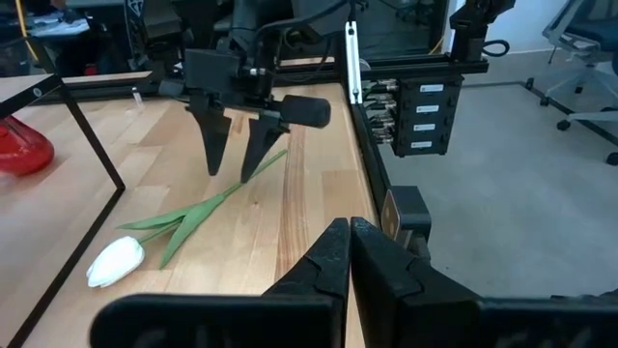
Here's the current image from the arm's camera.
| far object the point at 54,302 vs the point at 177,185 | the point at 177,185 |
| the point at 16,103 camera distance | 25.9cm |
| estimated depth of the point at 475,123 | 213.7cm |
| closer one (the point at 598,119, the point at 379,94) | the point at 379,94 |
